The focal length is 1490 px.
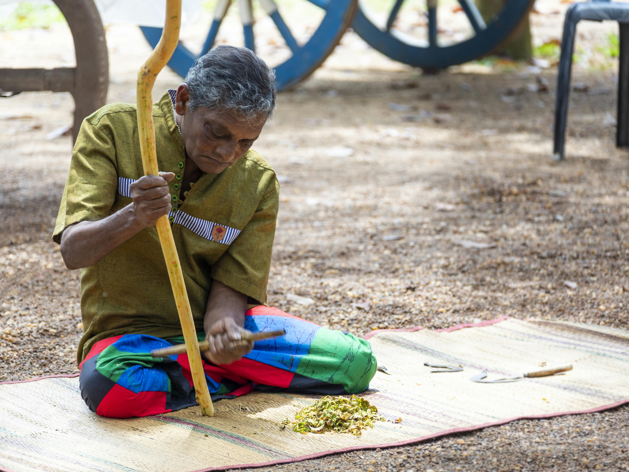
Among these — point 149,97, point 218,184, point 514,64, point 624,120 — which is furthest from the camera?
point 514,64

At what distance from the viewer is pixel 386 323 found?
5424mm

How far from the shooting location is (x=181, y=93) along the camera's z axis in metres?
3.68

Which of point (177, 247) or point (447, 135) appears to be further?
point (447, 135)

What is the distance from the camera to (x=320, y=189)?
8.69 meters

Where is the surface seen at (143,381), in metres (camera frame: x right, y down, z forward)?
(-0.44, 0.38, 3.84)

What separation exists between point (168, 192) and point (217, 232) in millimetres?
794

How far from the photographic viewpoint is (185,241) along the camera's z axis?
4021 millimetres

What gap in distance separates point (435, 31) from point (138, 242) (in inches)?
412

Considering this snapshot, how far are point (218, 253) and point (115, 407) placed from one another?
55 cm

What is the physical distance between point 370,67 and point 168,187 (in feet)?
40.7

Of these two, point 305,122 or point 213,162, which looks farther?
point 305,122

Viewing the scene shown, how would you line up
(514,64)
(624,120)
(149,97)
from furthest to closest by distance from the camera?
(514,64), (624,120), (149,97)

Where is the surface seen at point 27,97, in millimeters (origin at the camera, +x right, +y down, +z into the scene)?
(-2542, -1227, 13168)

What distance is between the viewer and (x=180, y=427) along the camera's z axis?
3.80 meters

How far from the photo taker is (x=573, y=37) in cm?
879

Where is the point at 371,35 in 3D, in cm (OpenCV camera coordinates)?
(55, -196, 1457)

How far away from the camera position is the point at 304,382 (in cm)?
423

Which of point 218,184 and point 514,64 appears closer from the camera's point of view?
point 218,184

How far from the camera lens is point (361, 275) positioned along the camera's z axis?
6263 mm

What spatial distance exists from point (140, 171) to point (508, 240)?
3349 millimetres

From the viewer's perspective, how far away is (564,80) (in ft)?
29.3

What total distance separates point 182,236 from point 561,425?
1.12m
